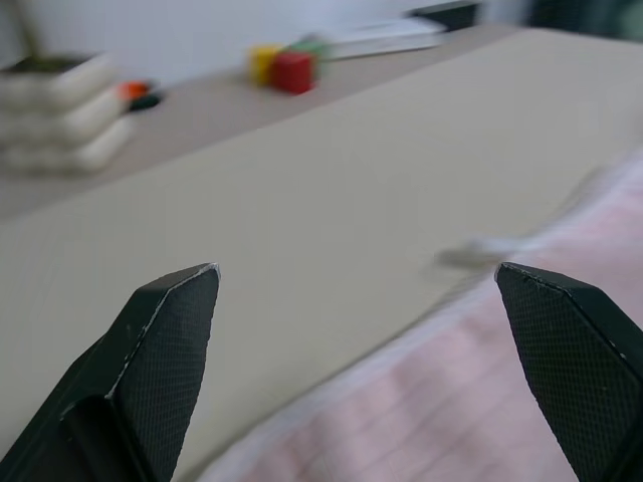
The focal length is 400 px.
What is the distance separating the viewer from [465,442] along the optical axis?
0.154 m

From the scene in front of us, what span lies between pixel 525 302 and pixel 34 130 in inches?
14.63

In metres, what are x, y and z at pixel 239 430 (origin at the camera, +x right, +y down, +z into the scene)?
(-0.033, 0.076, 0.158)

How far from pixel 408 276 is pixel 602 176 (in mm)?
215

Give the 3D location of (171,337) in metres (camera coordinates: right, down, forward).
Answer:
(-0.028, 0.018, 0.073)

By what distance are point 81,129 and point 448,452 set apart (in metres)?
0.343

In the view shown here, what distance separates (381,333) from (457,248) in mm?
85

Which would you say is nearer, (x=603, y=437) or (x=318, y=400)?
(x=603, y=437)

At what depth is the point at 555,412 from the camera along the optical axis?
3.03 inches

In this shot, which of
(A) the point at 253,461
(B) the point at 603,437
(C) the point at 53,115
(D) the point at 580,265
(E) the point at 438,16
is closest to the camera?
(B) the point at 603,437

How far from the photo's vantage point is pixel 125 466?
6.0cm

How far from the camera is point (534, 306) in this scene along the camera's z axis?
8.4 centimetres

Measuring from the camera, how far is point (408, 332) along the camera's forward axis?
19.7 centimetres

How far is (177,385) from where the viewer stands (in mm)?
74

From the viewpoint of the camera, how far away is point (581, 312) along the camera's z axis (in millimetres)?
70

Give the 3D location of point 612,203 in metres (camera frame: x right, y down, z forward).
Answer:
(0.201, -0.027, 0.271)

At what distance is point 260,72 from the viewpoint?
1.600 feet

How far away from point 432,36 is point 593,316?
678 mm

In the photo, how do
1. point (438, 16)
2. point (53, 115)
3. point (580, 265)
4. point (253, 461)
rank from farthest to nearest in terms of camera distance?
point (438, 16), point (53, 115), point (580, 265), point (253, 461)

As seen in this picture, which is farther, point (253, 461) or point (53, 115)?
point (53, 115)

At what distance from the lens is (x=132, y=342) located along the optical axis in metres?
0.063

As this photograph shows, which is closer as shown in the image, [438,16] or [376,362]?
[376,362]
